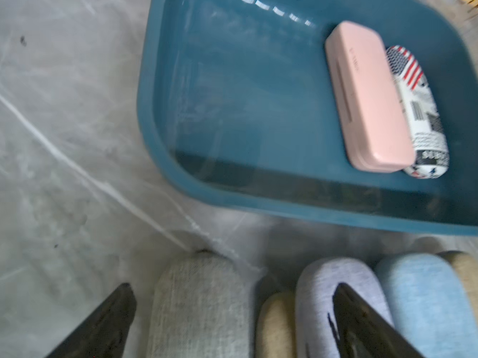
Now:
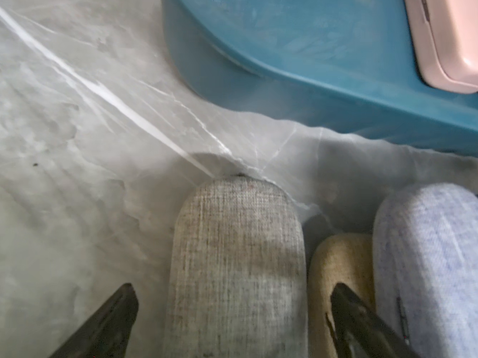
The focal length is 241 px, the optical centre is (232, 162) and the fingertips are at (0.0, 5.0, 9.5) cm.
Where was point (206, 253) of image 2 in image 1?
[175, 313]
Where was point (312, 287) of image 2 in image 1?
[258, 335]
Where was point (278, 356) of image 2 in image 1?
out of view
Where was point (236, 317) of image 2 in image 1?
out of view
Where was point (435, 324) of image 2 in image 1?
out of view
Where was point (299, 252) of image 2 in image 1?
[243, 310]
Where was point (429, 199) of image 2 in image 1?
[327, 272]
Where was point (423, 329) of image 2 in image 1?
out of view
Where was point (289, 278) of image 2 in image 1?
[234, 330]
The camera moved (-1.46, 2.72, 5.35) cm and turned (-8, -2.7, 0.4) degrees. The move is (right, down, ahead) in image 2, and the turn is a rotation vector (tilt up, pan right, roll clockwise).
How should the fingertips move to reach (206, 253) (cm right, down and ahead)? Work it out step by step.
Same point in image 1: (175, 313)
Lens distortion: small, but non-square pixels can throw off triangulation
Estimated depth ≈ 9.3 cm
Right of the camera ≈ -1.0 cm
Down from the camera ≈ 3.3 cm
Offset = (right, down, depth) − fingertips = (-1.0, 3.3, 9.3) − (0.0, 5.0, 9.5) = (-1.0, -1.7, -0.2) cm
Between the fingers? maybe
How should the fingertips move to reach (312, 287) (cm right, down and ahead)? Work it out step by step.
Same point in image 1: (258, 335)
Lens distortion: small
Corrected for the turn = (258, 335) rotated by (8, 2.7, -0.4) degrees = (268, 289)
Shift in x = 268 − 312 = -44 px
Pixels from centre = 268 − 232 = 36 px
Depth = (focal length × move right − pixels from centre × move ahead) ÷ shift = (241 × (-1.46) − 36 × 5.35) ÷ (-44) = (-351.86 − 192.6) ÷ (-44) = -544.46 ÷ (-44) = 12.4 cm
Right of the camera ≈ 4.1 cm
Down from the camera ≈ 6.1 cm
Offset = (right, down, depth) − fingertips = (4.1, 6.1, 12.4) − (0.0, 5.0, 9.5) = (4.1, 1.1, 2.9) cm
Between the fingers? no
